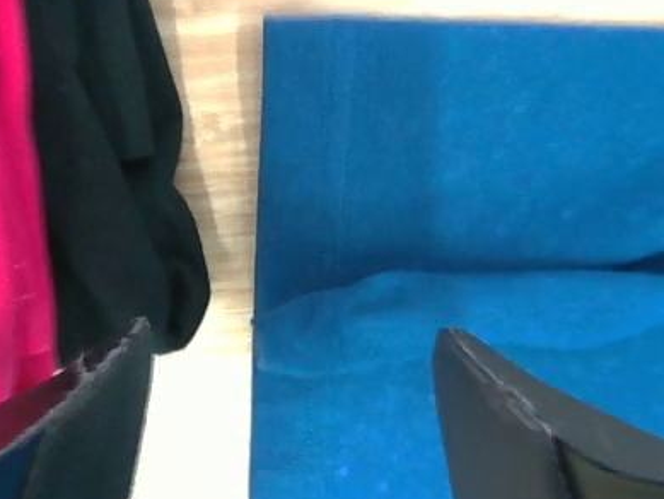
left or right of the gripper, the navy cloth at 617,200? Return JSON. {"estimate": "right"}
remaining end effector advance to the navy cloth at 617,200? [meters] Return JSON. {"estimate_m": 0.057}
